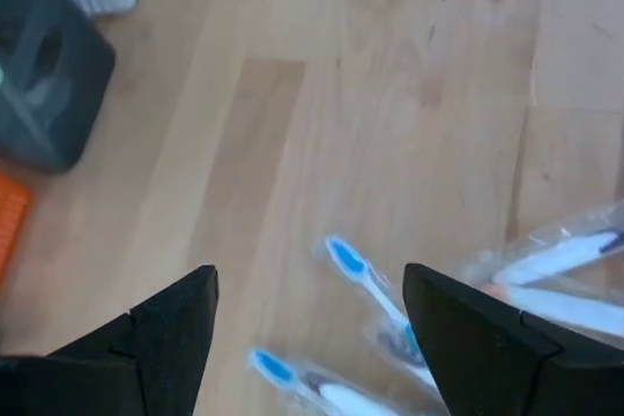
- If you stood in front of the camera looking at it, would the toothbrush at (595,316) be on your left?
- yes
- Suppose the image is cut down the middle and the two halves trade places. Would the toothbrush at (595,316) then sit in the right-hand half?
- no
